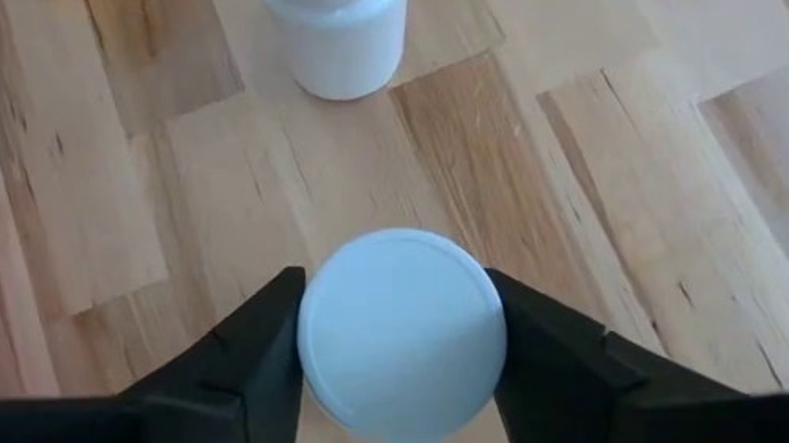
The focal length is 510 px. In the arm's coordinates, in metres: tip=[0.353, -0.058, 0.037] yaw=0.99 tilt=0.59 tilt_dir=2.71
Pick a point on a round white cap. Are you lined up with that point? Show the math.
Round white cap: at (402, 325)
Going straight down, the gripper lands at: (400, 285)
Gap right in the picture ≈ 0.000 m
Gap up in the picture ≈ -0.008 m
Picture right, in the arm's axes = (cos(yaw), sin(yaw)) = (cos(0.99), sin(0.99)) = (0.549, 0.836)
Picture up, in the arm's axes = (-sin(yaw), cos(yaw)) = (-0.836, 0.549)
Move = gap right × picture right + gap up × picture up = 0.000 × (0.549, 0.836) + (-0.008) × (-0.836, 0.549) = (0.007, -0.004) m
Goal = tip + move = (0.353, -0.058) + (0.007, -0.004) = (0.360, -0.062) m
Length of the move = √(0.007² + (-0.004)²) = 0.008 m
Lined up (within 0.02 m)? 0.008 < 0.02, so yes
